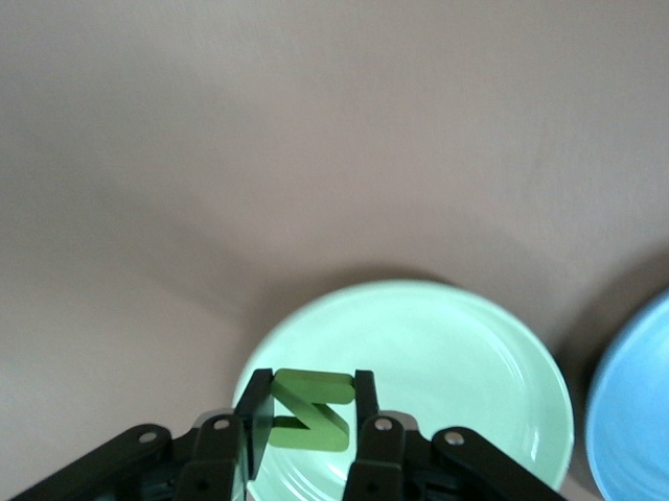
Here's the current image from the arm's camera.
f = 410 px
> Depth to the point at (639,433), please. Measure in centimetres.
Roughly 24.7 cm.
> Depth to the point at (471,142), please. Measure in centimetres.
Roughly 22.1 cm.
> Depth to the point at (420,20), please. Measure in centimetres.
Roughly 20.8 cm.
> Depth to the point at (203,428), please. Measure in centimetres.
Roughly 11.6 cm.
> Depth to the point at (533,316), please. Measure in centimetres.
Roughly 24.4 cm.
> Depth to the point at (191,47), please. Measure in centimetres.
Roughly 21.6 cm.
